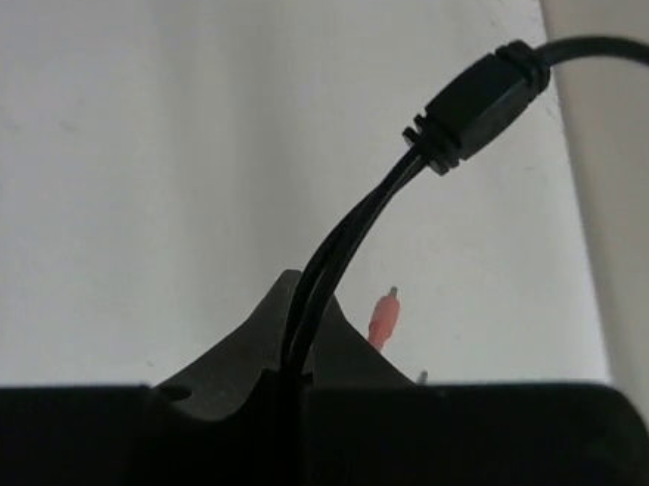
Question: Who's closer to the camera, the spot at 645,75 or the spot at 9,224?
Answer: spot at 9,224

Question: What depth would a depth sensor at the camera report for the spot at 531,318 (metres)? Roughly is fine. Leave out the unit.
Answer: 0.60

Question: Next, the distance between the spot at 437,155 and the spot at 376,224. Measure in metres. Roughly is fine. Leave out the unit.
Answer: 0.43

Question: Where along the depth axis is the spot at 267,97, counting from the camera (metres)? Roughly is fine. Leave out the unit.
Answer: 0.51

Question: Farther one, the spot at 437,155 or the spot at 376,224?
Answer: spot at 376,224

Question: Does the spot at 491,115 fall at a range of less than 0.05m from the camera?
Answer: No

